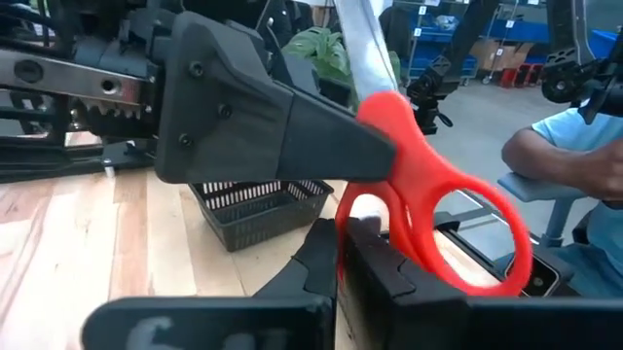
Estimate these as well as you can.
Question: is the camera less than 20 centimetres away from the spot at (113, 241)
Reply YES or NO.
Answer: NO

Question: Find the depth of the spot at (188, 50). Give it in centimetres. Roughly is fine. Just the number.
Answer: 10

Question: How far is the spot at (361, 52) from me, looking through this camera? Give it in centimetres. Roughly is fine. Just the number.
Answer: 12

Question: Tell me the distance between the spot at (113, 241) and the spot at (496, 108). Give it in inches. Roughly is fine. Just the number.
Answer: 174

